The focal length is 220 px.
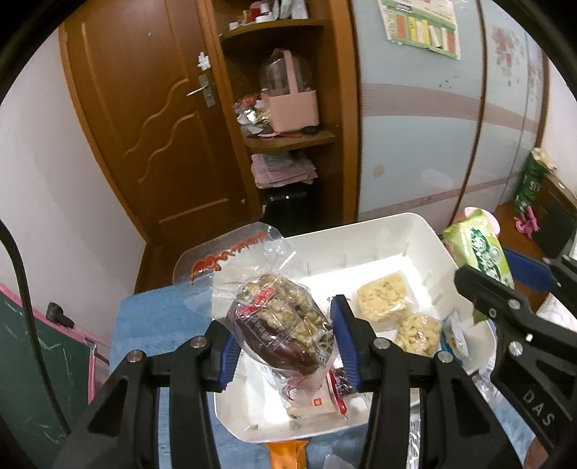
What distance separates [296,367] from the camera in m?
0.08

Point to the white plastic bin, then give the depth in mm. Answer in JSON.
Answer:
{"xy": [425, 235], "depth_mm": 287}

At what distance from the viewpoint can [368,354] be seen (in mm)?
71

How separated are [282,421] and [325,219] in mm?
946

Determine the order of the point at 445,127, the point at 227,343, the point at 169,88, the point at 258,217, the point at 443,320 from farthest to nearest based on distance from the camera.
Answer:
the point at 258,217 → the point at 169,88 → the point at 445,127 → the point at 443,320 → the point at 227,343

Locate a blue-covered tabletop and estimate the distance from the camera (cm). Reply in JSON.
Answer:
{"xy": [143, 317], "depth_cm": 33.8}

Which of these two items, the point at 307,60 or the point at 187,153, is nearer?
the point at 307,60

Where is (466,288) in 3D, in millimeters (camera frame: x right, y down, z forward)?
(99, 24, 91)

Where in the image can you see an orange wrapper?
(286, 452)

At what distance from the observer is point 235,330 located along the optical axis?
8.4 cm

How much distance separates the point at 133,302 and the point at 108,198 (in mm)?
1112

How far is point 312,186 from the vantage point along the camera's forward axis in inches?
40.97

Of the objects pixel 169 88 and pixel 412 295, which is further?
pixel 169 88

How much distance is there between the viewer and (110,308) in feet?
2.83

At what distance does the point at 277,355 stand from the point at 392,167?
86.8 centimetres

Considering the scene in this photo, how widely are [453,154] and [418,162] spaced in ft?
0.84

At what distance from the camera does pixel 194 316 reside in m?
0.33

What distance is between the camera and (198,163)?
1179 mm

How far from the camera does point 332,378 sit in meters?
0.23

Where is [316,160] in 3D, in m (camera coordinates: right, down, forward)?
(0.130, -0.378, 0.942)
